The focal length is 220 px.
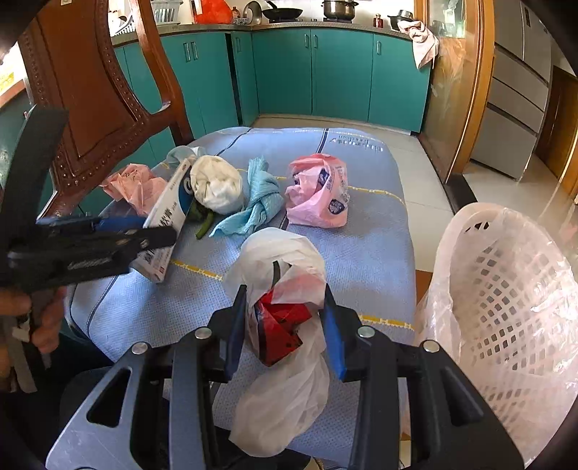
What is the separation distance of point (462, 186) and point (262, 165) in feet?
4.17

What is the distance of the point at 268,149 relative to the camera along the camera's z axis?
1.132 feet

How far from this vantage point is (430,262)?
685 mm

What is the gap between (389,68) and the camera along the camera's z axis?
1060 millimetres

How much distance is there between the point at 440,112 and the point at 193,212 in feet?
4.85

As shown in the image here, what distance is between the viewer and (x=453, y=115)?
815 millimetres

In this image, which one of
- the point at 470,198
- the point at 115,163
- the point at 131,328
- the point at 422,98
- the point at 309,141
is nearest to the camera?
the point at 131,328

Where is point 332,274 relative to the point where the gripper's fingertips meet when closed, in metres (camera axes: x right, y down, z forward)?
(0.037, -0.003, 0.053)

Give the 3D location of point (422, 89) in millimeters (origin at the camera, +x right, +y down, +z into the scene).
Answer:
(950, -1012, 1081)

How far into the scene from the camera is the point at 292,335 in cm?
10.5

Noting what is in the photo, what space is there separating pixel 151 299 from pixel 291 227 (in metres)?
0.15

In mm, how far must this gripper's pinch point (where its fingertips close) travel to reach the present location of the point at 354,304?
64

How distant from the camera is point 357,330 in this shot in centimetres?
7.8

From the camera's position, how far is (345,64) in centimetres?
113.8

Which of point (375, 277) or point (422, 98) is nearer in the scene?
point (375, 277)

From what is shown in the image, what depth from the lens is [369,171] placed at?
28.3 cm

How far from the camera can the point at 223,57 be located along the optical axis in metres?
0.92

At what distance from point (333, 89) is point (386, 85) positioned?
38.8cm

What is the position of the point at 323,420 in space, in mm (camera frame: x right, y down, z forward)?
(24, 121, 105)

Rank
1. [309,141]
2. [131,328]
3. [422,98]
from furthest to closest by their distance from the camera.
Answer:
[422,98]
[309,141]
[131,328]

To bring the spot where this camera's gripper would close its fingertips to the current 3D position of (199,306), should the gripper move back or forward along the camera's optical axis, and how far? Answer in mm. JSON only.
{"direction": "forward", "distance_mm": 41}

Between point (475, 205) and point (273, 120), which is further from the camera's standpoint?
point (273, 120)

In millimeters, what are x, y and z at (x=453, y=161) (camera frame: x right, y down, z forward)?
(864, -379, 861)

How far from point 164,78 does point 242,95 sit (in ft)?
3.61

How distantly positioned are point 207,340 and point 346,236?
0.548 ft

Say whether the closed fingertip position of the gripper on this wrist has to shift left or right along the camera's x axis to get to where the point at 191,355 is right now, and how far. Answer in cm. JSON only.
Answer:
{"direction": "left", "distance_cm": 3.3}

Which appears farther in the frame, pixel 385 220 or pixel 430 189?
pixel 430 189
